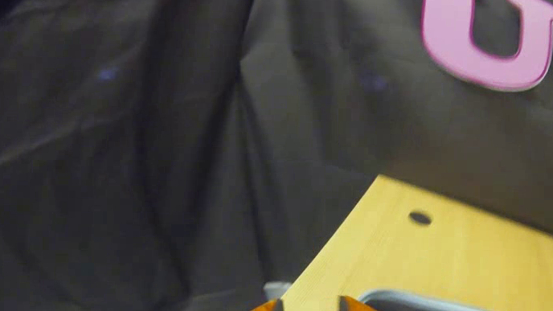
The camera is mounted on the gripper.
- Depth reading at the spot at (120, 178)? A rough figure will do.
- 19 in.
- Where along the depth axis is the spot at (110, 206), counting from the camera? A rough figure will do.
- 19 in.
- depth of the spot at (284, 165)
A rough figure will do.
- 29 in.
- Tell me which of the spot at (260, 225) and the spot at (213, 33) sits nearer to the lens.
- The spot at (213, 33).
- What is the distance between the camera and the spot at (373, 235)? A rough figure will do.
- 16 in.
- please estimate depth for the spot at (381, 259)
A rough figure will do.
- 14 in.
